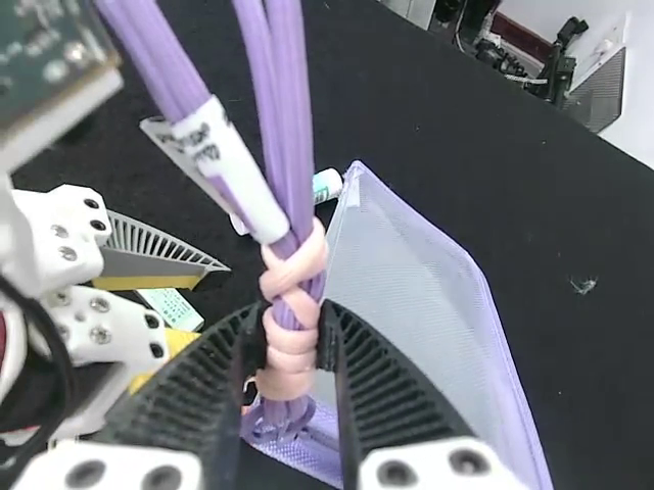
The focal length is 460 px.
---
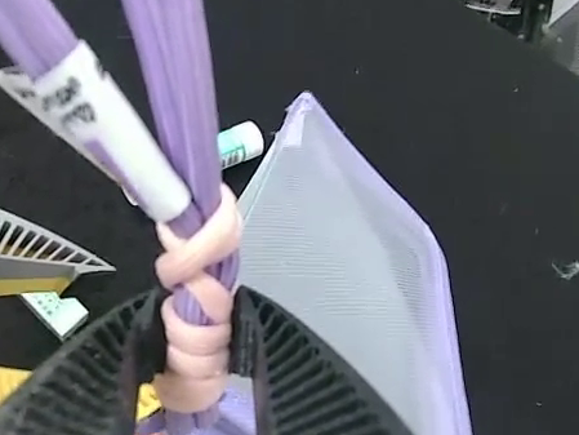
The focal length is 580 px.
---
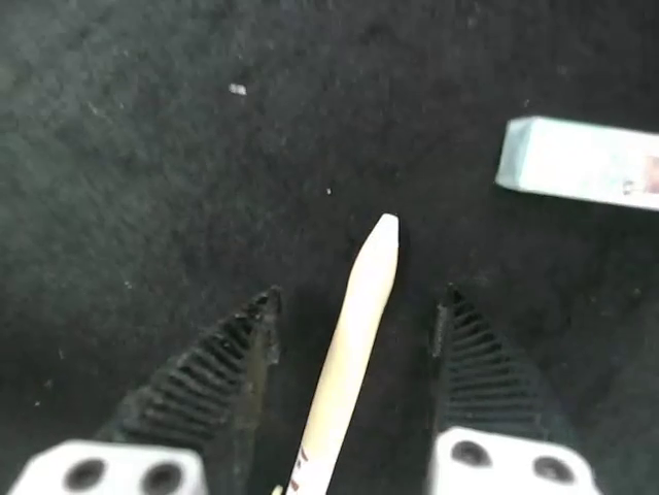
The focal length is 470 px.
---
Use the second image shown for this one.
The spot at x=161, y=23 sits 3.5 inches from the camera.
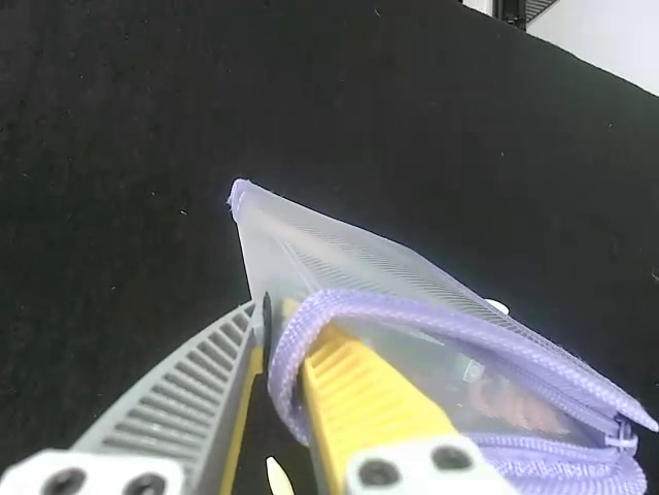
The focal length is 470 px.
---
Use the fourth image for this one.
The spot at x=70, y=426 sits 9.8 inches from the camera.
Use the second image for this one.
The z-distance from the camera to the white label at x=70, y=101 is 3.3 inches.
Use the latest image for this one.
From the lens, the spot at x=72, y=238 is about 10.4 inches away.
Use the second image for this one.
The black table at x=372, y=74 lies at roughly 15.0 inches from the camera.
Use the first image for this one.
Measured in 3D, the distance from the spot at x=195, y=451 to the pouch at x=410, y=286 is 9.7 inches.
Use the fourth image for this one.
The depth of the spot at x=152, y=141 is 11.3 inches.
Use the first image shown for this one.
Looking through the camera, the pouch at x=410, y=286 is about 12.2 inches away.
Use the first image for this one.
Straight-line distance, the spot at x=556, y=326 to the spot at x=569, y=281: 1.6 inches.
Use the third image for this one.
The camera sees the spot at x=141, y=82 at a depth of 5.1 inches.
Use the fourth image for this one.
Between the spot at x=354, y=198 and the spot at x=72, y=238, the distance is 6.9 inches.
